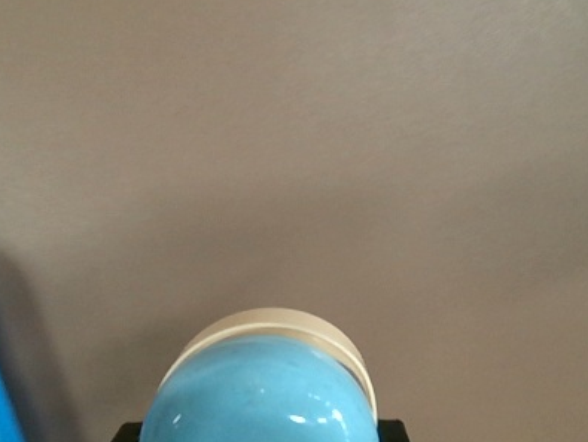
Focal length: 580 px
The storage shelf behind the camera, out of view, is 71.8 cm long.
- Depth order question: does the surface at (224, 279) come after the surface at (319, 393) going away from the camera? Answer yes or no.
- Yes.
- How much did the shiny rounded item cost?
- Can't tell from the photo.
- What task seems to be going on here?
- It looks like a rounded object is being picked up, held or moved, but the exact task isn't clear.
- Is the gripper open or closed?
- Only small black parts show at the bottom edge, but they are spread apart, so it looks at least partly open.
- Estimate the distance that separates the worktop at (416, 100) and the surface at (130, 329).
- 20.3 centimetres.
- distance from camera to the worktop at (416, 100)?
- 30.1 centimetres.
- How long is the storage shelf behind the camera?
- The storage shelf is 71.8 cm long.
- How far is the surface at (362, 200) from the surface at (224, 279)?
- 8.8 centimetres.
